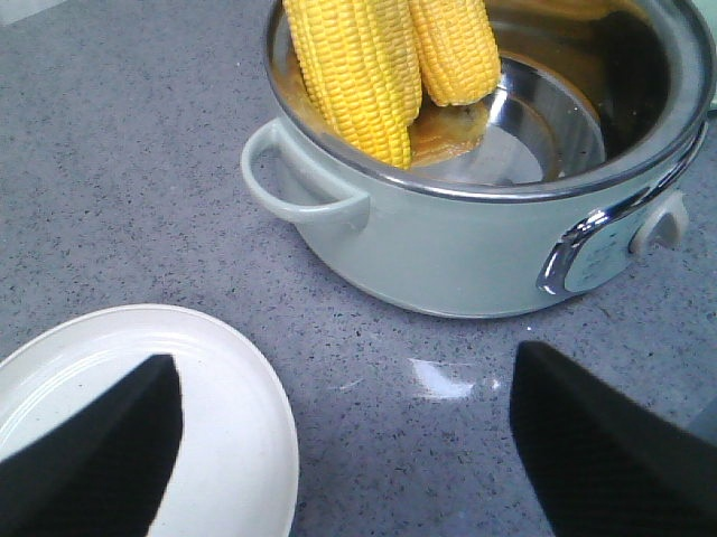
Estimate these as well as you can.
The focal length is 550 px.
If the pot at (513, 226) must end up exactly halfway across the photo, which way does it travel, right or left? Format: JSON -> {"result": "left"}
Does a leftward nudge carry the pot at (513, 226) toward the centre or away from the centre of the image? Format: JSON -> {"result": "toward the centre"}
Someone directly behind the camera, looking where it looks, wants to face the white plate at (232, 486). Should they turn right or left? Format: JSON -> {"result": "left"}
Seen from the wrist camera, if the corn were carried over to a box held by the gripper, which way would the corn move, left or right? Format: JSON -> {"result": "left"}
